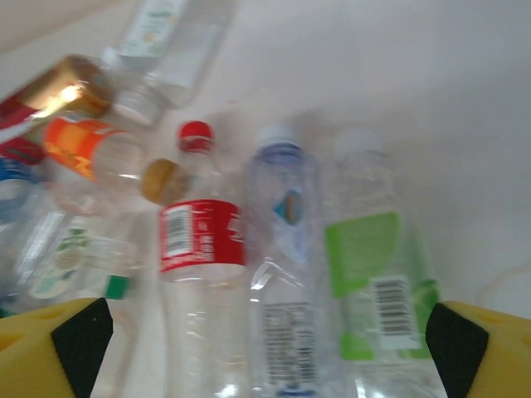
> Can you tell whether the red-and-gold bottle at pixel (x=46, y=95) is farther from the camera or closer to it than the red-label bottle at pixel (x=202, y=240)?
Farther
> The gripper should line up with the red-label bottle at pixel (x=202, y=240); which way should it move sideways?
Left
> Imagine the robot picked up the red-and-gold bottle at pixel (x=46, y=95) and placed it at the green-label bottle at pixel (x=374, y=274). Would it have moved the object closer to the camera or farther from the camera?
Closer
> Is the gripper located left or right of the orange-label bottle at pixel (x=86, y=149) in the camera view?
Right
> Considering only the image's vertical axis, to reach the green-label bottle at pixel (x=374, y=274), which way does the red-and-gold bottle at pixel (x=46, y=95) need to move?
Down
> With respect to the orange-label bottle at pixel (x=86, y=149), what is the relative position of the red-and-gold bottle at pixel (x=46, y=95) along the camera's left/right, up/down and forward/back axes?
Left by 2.9 in, up by 2.6 in, forward by 2.1 in
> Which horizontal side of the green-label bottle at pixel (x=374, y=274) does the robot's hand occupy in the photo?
Left
